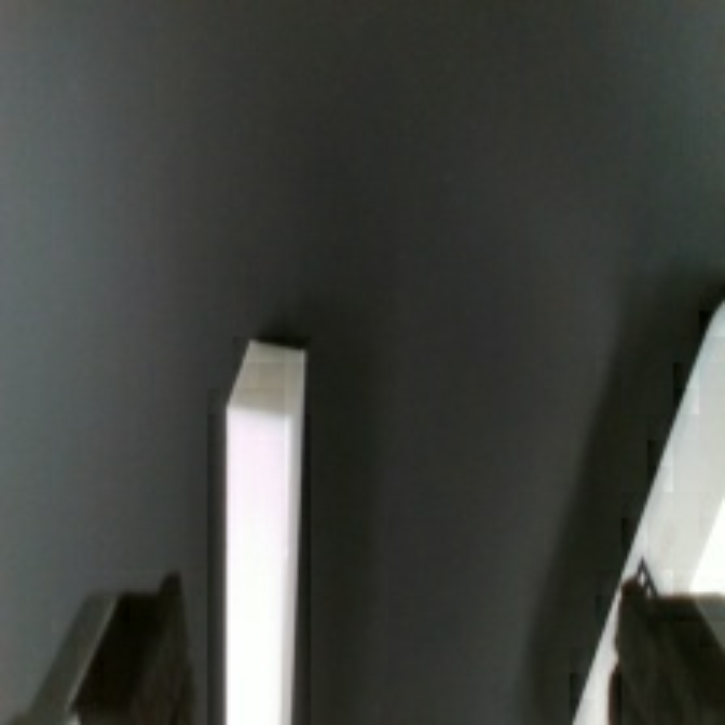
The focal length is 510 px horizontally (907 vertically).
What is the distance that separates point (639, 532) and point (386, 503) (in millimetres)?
99

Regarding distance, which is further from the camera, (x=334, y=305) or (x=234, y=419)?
(x=334, y=305)

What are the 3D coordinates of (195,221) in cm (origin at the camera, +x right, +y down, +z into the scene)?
(-6.1, -2.7, 18.0)

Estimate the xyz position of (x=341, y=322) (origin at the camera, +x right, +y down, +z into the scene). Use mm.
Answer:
(-10, -7, 187)

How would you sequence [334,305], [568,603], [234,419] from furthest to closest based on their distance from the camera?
[568,603] > [334,305] > [234,419]

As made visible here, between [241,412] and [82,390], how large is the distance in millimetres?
78

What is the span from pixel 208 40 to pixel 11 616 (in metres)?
0.170

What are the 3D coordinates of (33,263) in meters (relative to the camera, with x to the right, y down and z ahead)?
(-0.121, -0.019, 0.186)

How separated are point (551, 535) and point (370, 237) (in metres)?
0.099

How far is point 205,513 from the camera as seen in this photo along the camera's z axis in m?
0.207

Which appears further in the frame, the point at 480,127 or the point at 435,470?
the point at 435,470

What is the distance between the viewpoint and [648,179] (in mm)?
171

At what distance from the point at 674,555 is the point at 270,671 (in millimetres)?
147

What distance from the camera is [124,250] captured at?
184mm

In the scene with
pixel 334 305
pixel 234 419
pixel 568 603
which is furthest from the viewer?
pixel 568 603

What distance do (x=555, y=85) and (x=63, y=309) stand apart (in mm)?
179

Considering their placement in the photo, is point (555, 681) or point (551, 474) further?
point (555, 681)

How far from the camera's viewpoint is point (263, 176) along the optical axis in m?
0.176

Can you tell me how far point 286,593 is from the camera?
177 mm

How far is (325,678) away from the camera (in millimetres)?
224

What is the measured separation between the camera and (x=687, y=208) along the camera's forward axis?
0.173 metres

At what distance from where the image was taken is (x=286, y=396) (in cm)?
16.8

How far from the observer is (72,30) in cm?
16.7
